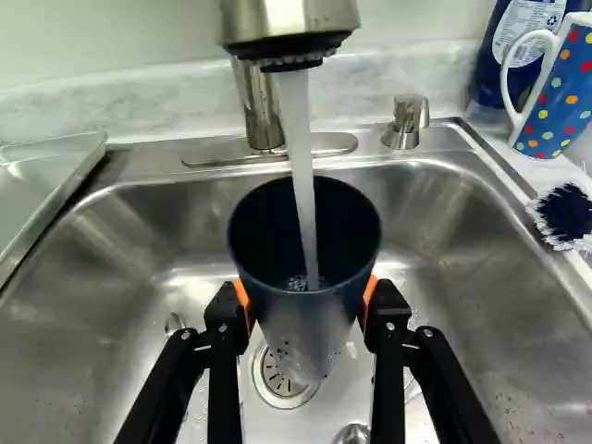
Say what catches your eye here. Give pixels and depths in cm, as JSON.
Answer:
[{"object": "metal faucet", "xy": [291, 19], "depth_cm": 6.4}, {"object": "drain", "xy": [275, 383], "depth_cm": 34.0}]

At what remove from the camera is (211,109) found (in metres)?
0.356

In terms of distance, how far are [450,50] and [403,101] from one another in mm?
135

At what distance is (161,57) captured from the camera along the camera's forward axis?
0.322 m

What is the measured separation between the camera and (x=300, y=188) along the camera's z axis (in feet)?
0.381

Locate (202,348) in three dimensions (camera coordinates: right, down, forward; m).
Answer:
(-0.055, 0.062, 0.116)

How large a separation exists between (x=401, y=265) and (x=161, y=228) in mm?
422

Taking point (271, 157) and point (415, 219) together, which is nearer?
point (271, 157)

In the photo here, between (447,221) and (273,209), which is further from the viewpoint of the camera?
(447,221)

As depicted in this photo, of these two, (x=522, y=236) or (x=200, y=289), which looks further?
(x=200, y=289)

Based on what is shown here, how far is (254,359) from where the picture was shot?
360mm

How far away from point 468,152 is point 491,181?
0.063 m

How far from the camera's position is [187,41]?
30.9 centimetres

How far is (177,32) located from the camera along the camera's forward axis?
0.301 m

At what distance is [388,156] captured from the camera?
31.1cm

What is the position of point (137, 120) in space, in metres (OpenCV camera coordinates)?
(-0.278, -0.184, 0.360)

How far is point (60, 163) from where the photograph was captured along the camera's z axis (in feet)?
1.117

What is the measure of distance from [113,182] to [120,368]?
27.9cm
